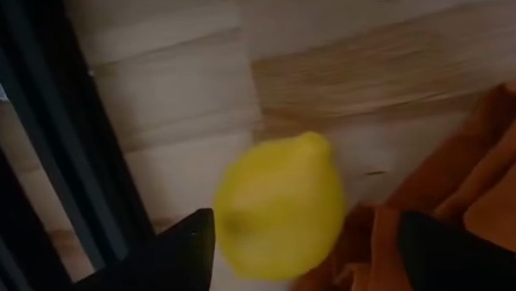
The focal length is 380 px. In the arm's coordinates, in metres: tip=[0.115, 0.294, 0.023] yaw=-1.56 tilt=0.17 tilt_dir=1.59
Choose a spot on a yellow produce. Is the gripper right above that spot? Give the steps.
Yellow produce: at (279, 205)
Spot straight below the gripper: (311, 217)
Gap right in the picture ≈ -0.010 m
Gap up in the picture ≈ 0.004 m
Picture right, in the arm's axes = (cos(yaw), sin(yaw)) = (cos(-1.56), sin(-1.56)) = (0.011, -1.000)
Picture up, in the arm's axes = (-sin(yaw), cos(yaw)) = (1.000, 0.011)
Move = gap right × picture right + gap up × picture up = -0.010 × (0.011, -1.000) + 0.004 × (1.000, 0.011) = (0.004, 0.010) m
New position = tip + move = (0.115, 0.294) + (0.004, 0.010) = (0.119, 0.304) m
Distance to move = √(0.004² + 0.010²) = 0.011 m
Lined up (within 0.02 m)? 0.011 < 0.02, so yes
